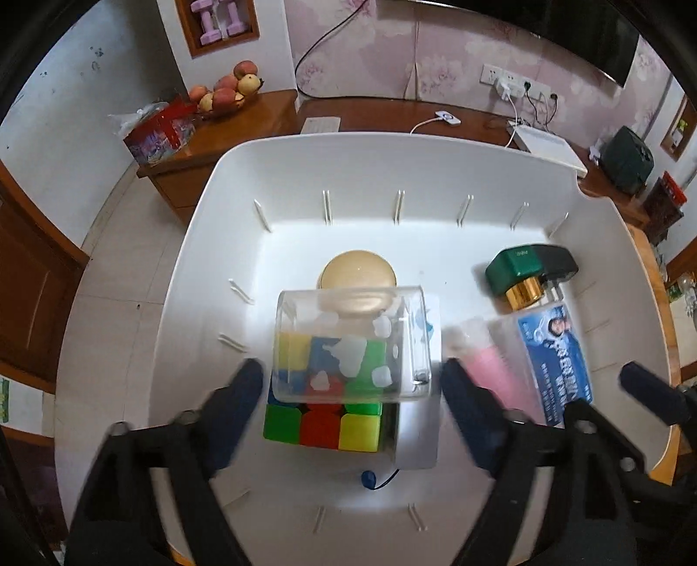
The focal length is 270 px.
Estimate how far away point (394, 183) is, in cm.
19.0
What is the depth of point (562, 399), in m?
0.12
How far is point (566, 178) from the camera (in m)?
0.16
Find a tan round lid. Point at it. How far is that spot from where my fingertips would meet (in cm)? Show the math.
Where the fingertips would meet: at (348, 361), depth ≈ 13.1 cm
Tan round lid: at (359, 268), depth ≈ 19.0 cm
Ahead = object depth - fingertip depth = 19.0 - 13.1 = 5.9 cm
Right of the fingertips ≈ 0.8 cm
Down from the fingertips ≈ -5.1 cm
Distance = √(ahead² + right² + down²) = √(5.9² + 0.8² + (-5.1)²) = 7.8 cm
